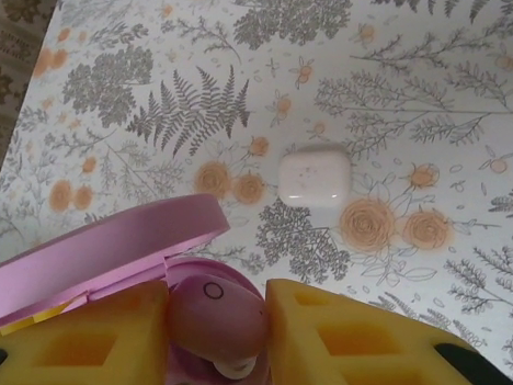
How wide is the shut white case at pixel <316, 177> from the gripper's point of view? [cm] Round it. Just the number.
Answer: 6
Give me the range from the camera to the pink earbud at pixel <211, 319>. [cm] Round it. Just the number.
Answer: 8
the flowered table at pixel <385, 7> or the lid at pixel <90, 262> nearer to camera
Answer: lid
